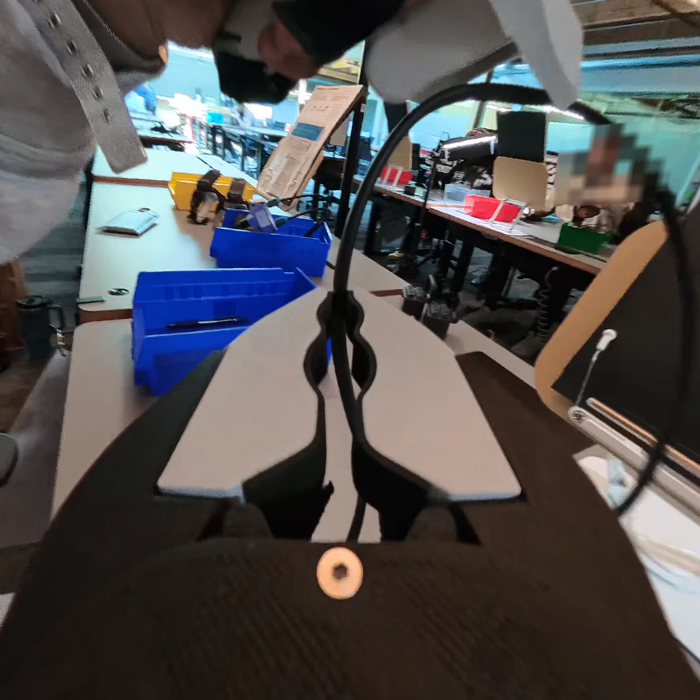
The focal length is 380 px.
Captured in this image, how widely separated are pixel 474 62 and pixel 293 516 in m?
0.393

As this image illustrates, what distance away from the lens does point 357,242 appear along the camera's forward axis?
404.7 centimetres

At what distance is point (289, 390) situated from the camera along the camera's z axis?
0.086 m

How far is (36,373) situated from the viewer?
5.067 ft

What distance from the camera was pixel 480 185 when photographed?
295.7 centimetres

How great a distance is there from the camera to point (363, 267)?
3.598ft

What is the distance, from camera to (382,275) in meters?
1.049

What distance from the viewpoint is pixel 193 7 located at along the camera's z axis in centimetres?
13.5

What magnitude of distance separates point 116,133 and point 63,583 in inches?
6.65

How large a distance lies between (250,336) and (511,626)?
0.079 metres

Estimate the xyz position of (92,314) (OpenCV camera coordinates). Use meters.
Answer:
(-0.451, -0.066, 0.645)

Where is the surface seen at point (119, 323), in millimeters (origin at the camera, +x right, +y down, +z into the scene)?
(-401, -50, 640)

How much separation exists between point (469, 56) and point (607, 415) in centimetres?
37.1

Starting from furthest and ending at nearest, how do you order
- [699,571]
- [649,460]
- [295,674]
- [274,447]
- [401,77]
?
[699,571], [649,460], [401,77], [274,447], [295,674]

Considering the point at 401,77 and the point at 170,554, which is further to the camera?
the point at 401,77

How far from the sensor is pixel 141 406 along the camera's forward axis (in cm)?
49.0

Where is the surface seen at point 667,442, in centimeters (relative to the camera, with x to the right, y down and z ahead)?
(27.4, 7.6, 34.1)

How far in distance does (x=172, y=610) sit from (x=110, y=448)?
0.035 metres

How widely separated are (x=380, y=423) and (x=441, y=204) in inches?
105.48

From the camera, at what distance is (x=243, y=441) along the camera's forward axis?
0.075 m

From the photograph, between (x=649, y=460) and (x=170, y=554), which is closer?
(x=170, y=554)

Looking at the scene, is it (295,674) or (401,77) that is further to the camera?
(401,77)

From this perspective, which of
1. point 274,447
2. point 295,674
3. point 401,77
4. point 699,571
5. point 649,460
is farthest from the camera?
point 699,571
